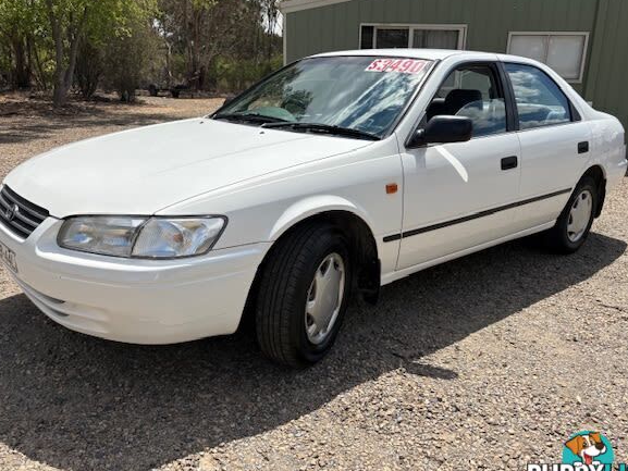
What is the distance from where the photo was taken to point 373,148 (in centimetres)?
319

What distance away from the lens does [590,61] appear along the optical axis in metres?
10.7

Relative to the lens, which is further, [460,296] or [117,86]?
[117,86]

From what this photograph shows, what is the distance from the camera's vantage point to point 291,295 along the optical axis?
9.20 feet

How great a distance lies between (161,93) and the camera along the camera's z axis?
2826 cm

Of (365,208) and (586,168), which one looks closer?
(365,208)

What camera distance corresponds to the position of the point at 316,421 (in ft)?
8.99

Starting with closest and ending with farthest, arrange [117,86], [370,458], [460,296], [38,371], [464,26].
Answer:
[370,458]
[38,371]
[460,296]
[464,26]
[117,86]

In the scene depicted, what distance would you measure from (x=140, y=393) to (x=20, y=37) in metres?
21.7

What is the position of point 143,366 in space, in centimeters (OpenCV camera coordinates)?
(-89, 68, 311)

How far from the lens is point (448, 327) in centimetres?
373

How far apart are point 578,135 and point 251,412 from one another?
347 centimetres

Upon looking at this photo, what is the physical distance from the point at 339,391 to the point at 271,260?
76cm

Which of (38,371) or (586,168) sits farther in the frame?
(586,168)

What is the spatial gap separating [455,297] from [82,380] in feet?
8.20

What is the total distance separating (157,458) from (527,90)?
3.61 metres

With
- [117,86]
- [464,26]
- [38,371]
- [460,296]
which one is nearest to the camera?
[38,371]

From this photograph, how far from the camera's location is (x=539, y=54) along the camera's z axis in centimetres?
1092

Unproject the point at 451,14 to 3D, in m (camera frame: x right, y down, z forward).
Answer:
(2.47, -3.97, 10.66)

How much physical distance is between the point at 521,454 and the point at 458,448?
27 cm

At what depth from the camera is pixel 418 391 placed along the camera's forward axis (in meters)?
3.01

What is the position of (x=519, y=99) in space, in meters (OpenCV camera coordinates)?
(1.49, -0.99, 4.31)

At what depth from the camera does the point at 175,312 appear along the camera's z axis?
2.53m
